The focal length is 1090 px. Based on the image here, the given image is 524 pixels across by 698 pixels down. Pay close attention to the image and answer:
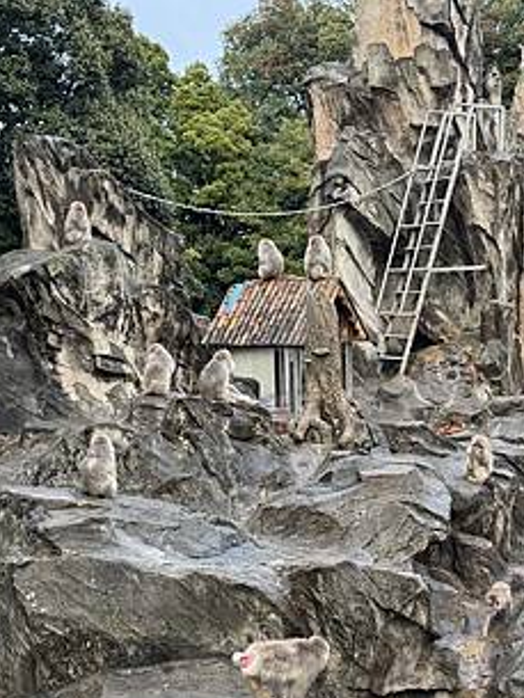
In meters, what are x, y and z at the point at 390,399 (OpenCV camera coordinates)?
(2.26, 0.90, 19.21)

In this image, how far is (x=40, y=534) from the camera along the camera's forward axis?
964cm

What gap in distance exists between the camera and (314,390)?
49.4 feet

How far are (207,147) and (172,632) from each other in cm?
2661

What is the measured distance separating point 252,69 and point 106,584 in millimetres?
35204

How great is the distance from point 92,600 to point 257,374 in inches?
677

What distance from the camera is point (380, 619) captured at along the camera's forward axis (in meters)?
9.69

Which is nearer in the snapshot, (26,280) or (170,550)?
(170,550)

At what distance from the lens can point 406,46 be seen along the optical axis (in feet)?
79.8

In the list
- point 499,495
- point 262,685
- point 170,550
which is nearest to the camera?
point 262,685

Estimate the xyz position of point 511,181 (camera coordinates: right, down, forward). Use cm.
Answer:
(495, -328, 2204)

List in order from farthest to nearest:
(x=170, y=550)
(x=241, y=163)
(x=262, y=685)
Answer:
1. (x=241, y=163)
2. (x=170, y=550)
3. (x=262, y=685)

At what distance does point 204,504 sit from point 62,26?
46.8 ft

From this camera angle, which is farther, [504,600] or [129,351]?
[129,351]

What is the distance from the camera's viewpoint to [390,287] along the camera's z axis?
22730 mm

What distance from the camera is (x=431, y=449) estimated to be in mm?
15342

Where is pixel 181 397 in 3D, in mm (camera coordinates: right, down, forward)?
(-992, 602, 13521)

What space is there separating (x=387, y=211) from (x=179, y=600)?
587 inches

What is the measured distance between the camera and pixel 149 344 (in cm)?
1666

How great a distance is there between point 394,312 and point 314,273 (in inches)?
281

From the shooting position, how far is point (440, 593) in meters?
11.3

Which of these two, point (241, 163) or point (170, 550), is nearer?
point (170, 550)

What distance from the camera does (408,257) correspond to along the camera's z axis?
2247 centimetres
